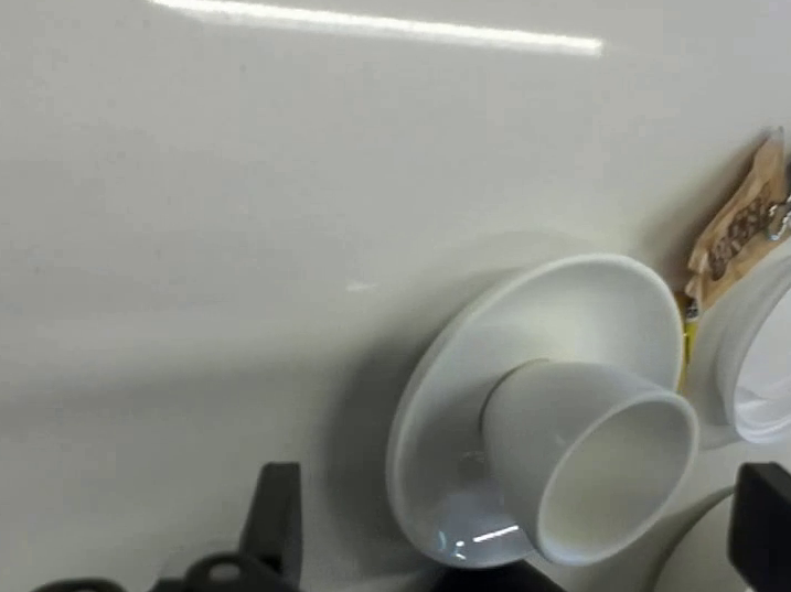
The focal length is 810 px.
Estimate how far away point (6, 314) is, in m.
0.188
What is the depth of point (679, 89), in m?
0.252
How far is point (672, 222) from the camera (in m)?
0.280
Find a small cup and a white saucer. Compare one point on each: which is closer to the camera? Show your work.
Small cup: pixel (586, 429), depth: about 22.2 cm
White saucer: pixel (580, 311), depth: about 26.3 cm
Depths: 22.2 < 26.3
Closer to the camera: small cup
